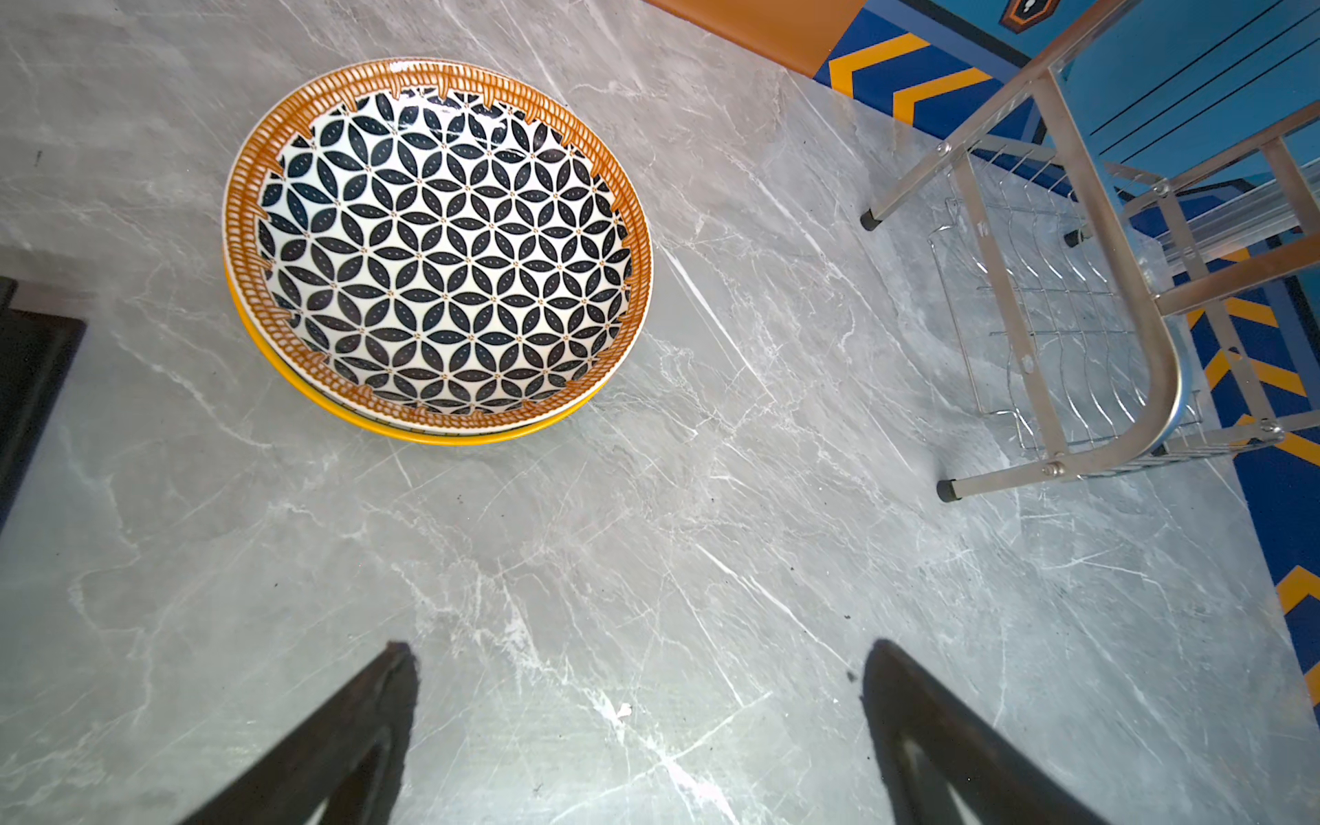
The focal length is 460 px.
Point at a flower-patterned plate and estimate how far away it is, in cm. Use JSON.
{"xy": [437, 238], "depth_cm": 26.7}
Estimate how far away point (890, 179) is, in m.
0.451
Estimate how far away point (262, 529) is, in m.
0.215
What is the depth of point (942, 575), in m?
0.340
